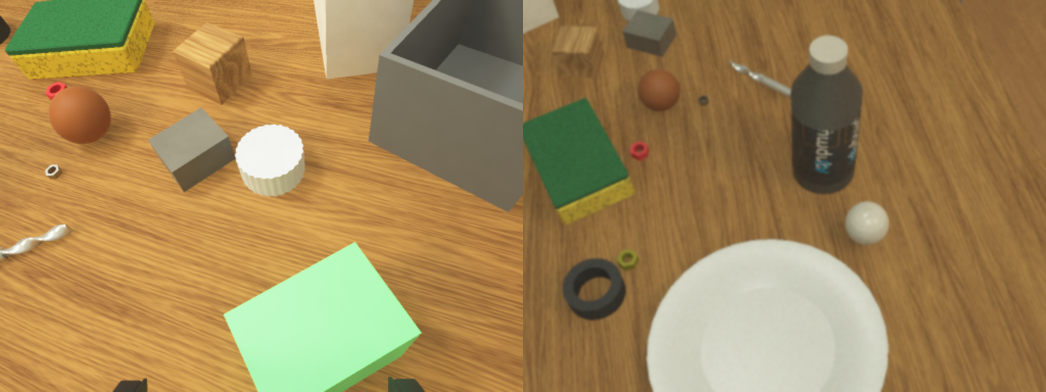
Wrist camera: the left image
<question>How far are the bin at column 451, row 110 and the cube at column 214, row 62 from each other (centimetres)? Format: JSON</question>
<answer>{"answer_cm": 16.1}</answer>
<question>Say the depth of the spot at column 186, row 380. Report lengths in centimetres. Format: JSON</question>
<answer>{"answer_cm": 20.5}</answer>
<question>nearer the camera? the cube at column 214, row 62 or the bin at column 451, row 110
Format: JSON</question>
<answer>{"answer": "bin"}</answer>
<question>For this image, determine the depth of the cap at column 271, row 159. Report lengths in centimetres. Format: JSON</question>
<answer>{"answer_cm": 24.6}</answer>
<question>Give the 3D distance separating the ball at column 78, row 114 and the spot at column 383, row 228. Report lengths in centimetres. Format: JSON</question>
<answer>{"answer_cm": 22.0}</answer>
